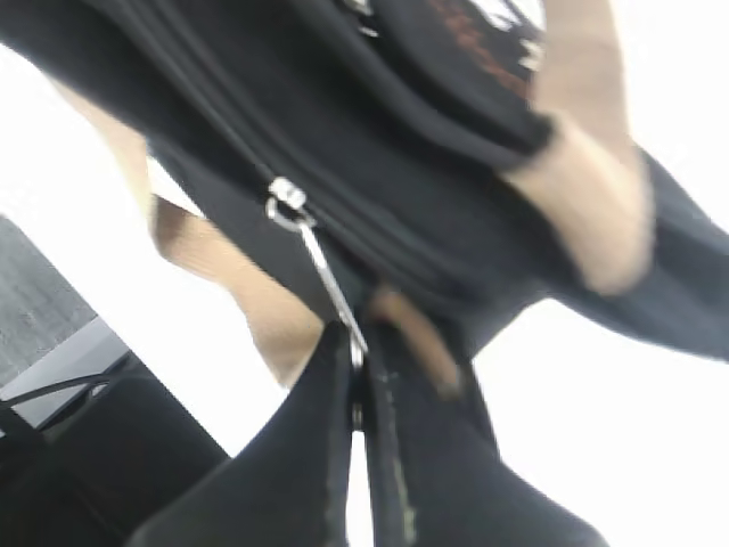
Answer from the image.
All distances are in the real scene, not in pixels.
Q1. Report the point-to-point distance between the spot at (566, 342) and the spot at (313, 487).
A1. 25.2 cm

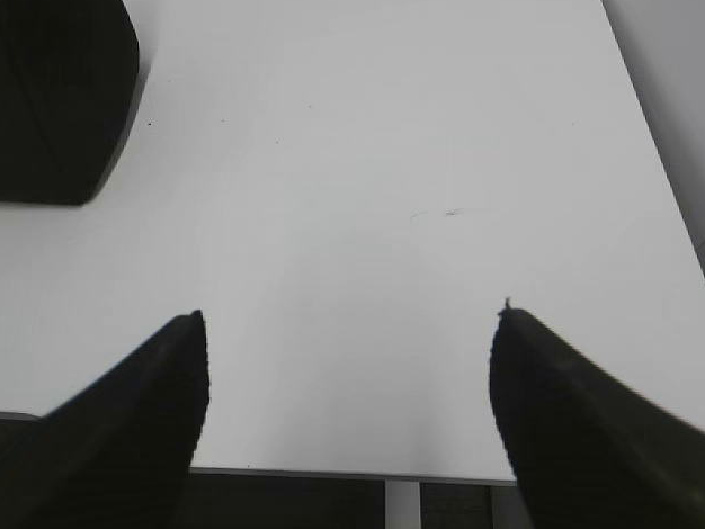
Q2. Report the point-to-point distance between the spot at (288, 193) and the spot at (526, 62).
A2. 24.9 cm

